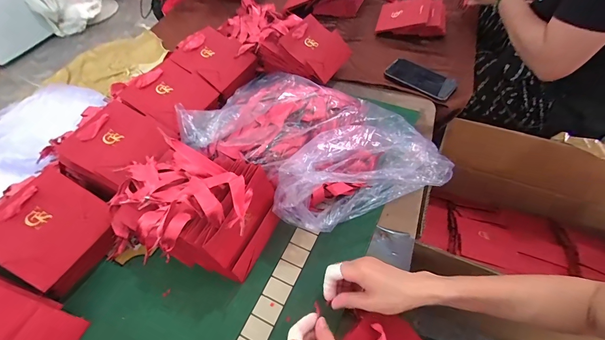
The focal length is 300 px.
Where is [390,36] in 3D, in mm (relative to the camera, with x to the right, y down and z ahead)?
(241, -366, 815)

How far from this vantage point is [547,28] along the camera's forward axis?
0.626 m

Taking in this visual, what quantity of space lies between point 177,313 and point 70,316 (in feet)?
0.482

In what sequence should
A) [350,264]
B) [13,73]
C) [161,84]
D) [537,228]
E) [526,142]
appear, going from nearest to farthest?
[350,264] < [161,84] < [526,142] < [537,228] < [13,73]

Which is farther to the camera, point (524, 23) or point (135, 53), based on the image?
point (135, 53)

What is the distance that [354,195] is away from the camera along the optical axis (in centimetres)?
52.0

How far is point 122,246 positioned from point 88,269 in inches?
2.39

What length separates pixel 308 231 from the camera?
0.506 metres

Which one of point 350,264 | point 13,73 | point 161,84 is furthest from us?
point 13,73

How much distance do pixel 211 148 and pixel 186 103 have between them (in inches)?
5.06

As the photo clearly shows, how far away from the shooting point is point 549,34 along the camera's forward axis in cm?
62.9

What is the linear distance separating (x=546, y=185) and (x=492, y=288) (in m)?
0.619

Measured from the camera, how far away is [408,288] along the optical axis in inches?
14.72

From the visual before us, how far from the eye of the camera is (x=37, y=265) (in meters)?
0.432

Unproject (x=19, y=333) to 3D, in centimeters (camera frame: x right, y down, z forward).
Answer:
(-38.5, 22.2, 40.2)

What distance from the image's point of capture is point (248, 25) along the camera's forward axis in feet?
2.730

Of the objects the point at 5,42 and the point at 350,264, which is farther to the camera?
the point at 5,42

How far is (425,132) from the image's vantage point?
2.032ft

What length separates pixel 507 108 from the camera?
810 millimetres

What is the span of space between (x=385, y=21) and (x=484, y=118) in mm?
402

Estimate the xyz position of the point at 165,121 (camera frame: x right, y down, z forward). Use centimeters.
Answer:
(-26.5, -9.4, 57.5)

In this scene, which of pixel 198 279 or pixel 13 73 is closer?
pixel 198 279

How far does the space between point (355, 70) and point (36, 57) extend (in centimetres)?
197.0
